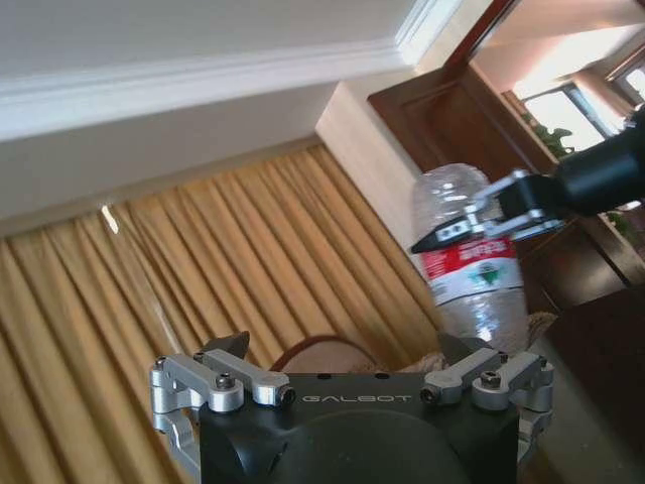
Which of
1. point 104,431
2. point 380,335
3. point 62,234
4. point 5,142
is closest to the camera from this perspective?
point 5,142

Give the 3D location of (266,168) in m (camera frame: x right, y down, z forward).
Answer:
(-0.434, -0.586, 2.971)

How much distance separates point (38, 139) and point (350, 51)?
183.8cm

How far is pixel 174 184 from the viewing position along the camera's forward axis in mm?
2551

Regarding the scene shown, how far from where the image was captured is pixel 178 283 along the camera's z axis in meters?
2.30

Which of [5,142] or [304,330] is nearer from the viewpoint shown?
[5,142]

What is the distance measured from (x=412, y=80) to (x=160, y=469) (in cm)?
246.6

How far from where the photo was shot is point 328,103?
257.2cm

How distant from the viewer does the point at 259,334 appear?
2348 millimetres

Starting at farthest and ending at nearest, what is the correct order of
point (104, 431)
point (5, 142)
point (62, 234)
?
1. point (62, 234)
2. point (104, 431)
3. point (5, 142)

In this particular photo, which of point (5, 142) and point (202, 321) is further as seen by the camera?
point (202, 321)

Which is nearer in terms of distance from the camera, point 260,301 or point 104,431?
point 104,431

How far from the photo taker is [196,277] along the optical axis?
2358mm

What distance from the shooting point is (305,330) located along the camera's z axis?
8.138ft

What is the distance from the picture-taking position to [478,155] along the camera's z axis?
7.446 feet

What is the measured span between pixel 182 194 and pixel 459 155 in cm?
173.2

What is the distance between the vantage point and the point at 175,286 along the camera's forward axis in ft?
7.48

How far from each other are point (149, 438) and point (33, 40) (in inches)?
67.92

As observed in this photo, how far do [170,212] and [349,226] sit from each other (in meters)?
1.26

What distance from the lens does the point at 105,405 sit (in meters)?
1.87

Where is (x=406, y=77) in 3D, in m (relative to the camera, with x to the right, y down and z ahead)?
(0.563, -1.169, 2.718)

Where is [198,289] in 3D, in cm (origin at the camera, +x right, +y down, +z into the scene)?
(-74.4, 25.0, 233.0)

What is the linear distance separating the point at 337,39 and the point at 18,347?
238.0 centimetres
